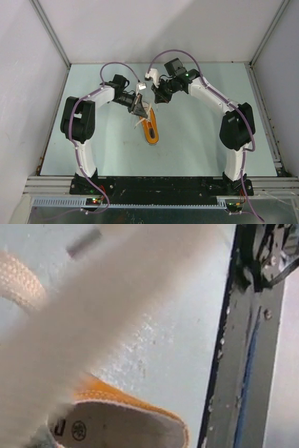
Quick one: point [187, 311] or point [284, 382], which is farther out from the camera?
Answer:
point [284, 382]
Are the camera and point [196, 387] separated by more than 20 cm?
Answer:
yes
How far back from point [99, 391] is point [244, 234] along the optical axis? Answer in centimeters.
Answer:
roughly 29.2 cm
